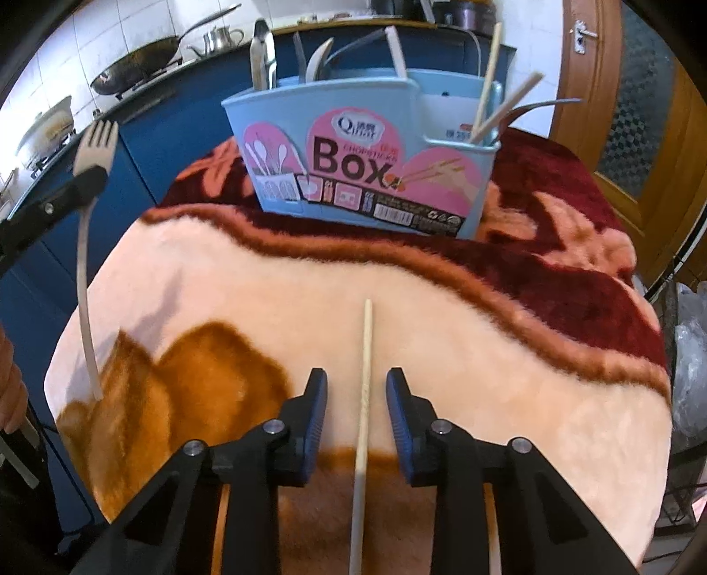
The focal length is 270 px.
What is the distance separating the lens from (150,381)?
14.0 centimetres

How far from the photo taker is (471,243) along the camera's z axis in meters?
0.173

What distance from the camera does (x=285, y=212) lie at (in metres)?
0.216

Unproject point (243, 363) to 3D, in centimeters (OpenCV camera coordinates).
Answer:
(-6.3, 3.2, 14.2)

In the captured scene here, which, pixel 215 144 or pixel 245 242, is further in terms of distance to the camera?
pixel 215 144

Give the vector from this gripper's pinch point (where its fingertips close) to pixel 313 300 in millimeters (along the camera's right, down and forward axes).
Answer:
(-25, -40, 30)

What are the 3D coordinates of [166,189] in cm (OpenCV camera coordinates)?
(-51.3, -32.0, 56.0)

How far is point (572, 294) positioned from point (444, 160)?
0.401 feet

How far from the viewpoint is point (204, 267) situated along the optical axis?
0.188 m

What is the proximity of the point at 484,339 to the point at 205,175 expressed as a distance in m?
0.369

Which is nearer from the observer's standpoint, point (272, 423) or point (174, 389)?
point (272, 423)

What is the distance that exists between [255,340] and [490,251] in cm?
16.3

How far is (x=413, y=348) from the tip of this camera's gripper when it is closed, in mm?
34

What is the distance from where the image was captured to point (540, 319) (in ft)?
0.442

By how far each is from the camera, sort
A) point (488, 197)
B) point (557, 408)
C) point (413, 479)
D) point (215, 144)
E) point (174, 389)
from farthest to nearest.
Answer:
point (215, 144) → point (488, 197) → point (174, 389) → point (557, 408) → point (413, 479)

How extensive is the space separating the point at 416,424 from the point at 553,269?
6.00 inches

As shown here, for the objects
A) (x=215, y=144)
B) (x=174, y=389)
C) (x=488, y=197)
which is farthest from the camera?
(x=215, y=144)

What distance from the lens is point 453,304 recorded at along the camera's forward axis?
0.148 meters

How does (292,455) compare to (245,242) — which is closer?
(292,455)

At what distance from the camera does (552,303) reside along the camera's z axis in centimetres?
13.9

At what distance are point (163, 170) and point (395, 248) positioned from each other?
27.99 inches

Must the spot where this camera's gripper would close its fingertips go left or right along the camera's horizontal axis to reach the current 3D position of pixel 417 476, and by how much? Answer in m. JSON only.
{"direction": "right", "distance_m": 0.017}

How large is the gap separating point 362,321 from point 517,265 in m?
0.112

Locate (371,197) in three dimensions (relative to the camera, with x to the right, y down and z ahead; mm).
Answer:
(12, -74, 172)

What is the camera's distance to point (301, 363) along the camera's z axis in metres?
0.139

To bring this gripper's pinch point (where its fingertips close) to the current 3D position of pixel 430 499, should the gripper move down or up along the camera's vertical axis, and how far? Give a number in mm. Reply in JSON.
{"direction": "down", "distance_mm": 48}

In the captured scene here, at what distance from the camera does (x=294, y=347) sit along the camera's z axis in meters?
0.145
